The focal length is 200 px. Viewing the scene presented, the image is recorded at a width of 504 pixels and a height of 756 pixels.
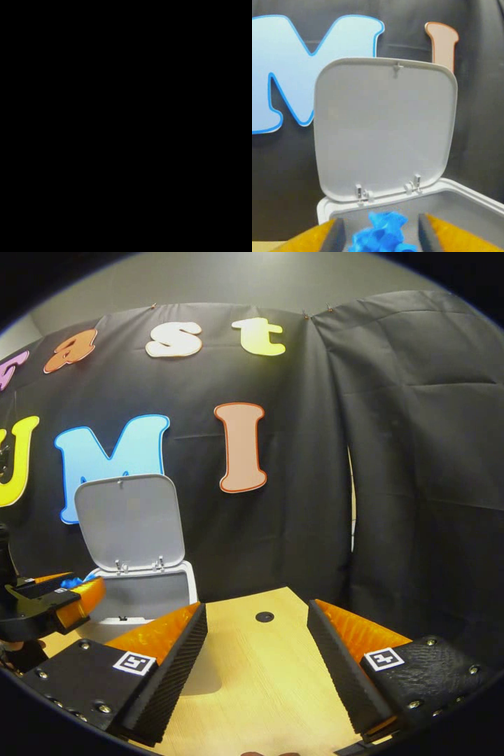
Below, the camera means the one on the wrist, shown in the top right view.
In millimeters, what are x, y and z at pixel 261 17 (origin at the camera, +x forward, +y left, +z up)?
(354, 279, 298)

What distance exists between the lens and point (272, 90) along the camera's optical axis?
1.299 ft

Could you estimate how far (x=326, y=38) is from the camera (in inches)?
16.75

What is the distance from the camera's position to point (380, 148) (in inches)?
10.86

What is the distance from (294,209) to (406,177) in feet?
1.06

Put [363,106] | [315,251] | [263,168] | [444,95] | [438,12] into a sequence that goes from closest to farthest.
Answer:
1. [315,251]
2. [363,106]
3. [444,95]
4. [263,168]
5. [438,12]

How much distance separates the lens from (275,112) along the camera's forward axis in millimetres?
402

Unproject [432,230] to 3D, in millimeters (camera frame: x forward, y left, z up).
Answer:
(113, -36, -79)

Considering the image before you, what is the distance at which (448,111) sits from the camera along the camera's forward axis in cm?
30.8

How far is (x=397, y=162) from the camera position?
11.55 inches

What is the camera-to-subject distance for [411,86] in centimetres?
27.0

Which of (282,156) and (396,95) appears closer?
(396,95)

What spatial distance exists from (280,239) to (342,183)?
1.307 ft

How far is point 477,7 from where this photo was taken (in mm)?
567

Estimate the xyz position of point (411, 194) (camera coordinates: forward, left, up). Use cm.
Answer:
(30.3, -5.4, -12.6)

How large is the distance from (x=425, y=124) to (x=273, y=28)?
413 mm

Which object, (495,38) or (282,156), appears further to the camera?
(495,38)

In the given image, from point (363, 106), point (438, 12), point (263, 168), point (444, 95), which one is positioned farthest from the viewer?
point (438, 12)

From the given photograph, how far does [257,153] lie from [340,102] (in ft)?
0.97

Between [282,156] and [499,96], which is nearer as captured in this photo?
[282,156]

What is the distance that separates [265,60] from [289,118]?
0.534ft

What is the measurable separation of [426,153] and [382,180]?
87 millimetres

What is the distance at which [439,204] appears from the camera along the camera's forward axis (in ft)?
1.08
